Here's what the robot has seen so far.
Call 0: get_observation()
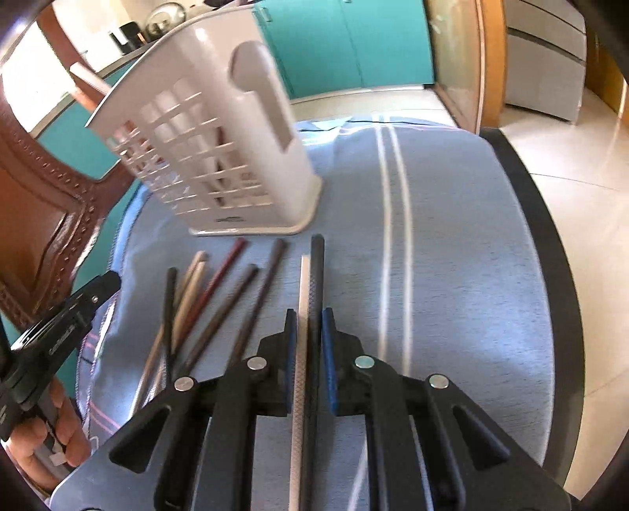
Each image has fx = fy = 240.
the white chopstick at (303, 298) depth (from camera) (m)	0.132
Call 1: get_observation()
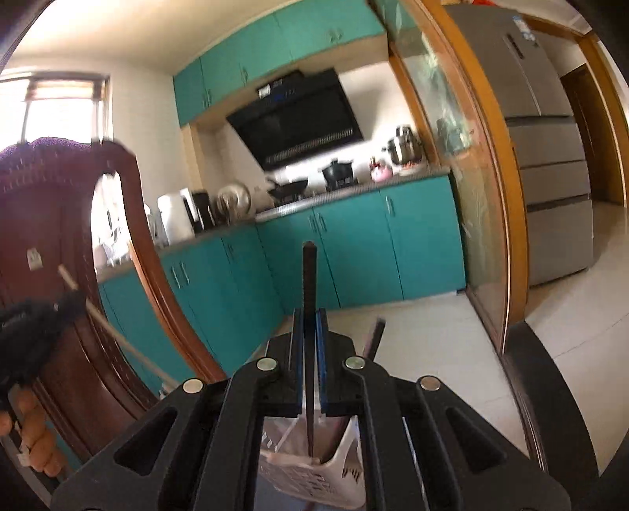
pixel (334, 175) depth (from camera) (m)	1.569
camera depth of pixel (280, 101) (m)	1.470
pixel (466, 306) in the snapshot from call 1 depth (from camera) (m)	1.171
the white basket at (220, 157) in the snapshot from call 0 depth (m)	0.126
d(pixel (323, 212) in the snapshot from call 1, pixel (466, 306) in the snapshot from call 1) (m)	1.027
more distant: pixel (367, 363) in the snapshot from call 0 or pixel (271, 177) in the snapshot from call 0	pixel (271, 177) in the snapshot from call 0
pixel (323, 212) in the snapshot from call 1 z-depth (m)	1.432
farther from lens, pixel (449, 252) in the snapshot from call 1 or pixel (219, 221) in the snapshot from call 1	pixel (219, 221) in the snapshot from call 1
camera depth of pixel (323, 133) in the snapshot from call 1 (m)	1.650
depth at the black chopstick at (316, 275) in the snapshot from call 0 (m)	0.138
